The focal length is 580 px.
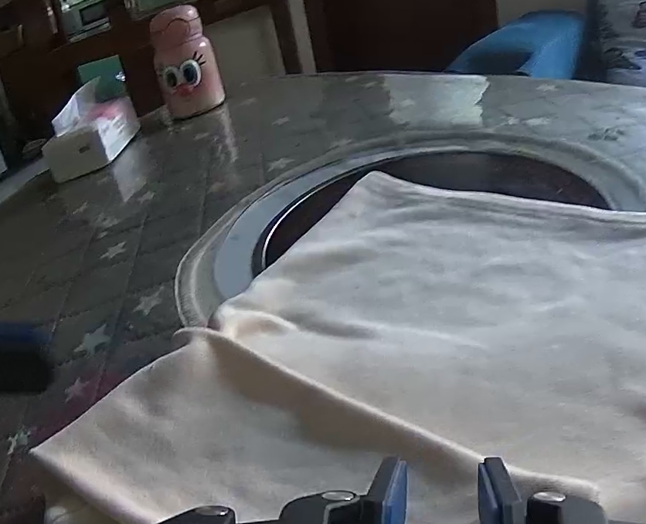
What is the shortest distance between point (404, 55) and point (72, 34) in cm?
299.7

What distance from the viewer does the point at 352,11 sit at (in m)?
2.440

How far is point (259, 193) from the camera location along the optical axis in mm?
467

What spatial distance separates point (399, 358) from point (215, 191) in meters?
0.291

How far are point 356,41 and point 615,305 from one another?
247.1 centimetres

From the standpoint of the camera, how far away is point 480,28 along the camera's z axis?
2.078m

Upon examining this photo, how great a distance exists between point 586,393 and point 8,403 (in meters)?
0.318

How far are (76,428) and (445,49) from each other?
2326 millimetres

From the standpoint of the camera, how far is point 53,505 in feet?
0.687

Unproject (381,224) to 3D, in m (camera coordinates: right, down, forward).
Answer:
(0.037, -0.024, 0.369)

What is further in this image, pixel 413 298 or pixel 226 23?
pixel 226 23

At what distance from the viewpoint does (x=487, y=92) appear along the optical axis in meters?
0.578

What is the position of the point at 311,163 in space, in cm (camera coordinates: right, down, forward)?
(-1.2, -8.6, 49.5)

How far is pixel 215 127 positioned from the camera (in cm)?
66.9

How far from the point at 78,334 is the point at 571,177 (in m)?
0.353

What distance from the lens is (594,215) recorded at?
0.320 metres

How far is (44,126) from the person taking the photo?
4.078 metres

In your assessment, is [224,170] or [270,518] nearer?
[270,518]

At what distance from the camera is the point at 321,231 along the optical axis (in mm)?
370

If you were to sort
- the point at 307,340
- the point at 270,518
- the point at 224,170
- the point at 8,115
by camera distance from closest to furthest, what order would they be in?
the point at 270,518, the point at 307,340, the point at 224,170, the point at 8,115

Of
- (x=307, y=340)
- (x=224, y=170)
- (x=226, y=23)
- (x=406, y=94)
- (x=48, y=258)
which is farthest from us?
(x=226, y=23)

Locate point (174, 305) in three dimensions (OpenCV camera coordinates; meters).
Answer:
(-0.093, 0.025, 0.348)

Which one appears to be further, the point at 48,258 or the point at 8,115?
the point at 8,115
